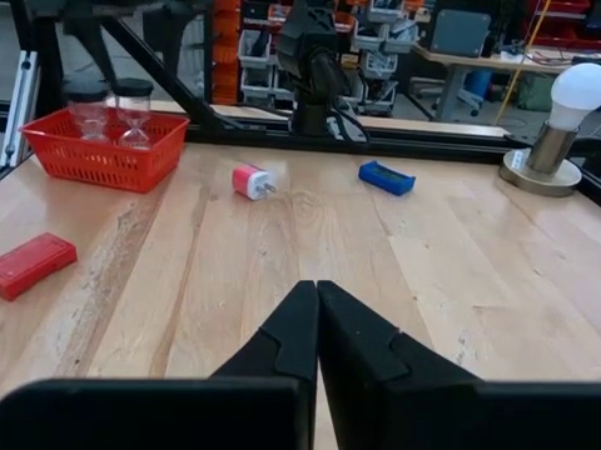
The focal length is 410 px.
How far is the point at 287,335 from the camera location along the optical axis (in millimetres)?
72

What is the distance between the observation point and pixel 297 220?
42.5 cm

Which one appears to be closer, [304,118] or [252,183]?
[252,183]

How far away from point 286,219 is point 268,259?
73mm

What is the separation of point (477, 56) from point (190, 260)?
6.727 feet

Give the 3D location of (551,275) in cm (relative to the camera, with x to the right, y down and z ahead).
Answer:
(23.5, 4.8, 39.3)

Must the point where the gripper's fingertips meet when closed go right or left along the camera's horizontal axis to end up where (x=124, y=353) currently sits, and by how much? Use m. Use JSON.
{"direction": "left", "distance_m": 0.120}

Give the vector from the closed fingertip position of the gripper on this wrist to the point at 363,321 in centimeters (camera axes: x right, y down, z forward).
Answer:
(0.9, 0.0, -3.1)

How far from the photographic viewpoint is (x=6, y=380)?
0.230m

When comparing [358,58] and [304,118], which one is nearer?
[304,118]

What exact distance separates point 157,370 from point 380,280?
19.7 centimetres

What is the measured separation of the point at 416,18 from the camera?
200.8 centimetres

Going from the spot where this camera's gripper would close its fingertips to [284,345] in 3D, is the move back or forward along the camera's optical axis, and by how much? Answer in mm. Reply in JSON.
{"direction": "back", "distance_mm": 42}

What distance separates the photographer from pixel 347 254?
384mm

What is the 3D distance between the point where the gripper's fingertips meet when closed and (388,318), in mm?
226

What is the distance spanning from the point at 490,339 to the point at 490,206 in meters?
0.234

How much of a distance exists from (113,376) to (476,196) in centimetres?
45.7

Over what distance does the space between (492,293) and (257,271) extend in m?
0.205

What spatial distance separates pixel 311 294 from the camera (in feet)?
0.310

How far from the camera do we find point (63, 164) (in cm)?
42.7

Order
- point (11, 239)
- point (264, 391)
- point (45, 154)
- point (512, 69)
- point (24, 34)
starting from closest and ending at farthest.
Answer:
point (264, 391) < point (11, 239) < point (45, 154) < point (24, 34) < point (512, 69)

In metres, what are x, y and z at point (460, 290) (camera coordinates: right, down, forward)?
(0.138, 0.057, 0.359)

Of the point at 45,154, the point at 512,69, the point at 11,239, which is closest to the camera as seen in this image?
the point at 11,239

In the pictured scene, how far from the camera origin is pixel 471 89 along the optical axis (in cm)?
390.1

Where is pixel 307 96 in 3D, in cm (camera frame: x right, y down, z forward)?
(0.8, -17.7, 55.9)

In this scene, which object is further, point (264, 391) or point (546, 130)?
point (546, 130)

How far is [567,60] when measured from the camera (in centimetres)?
215.6
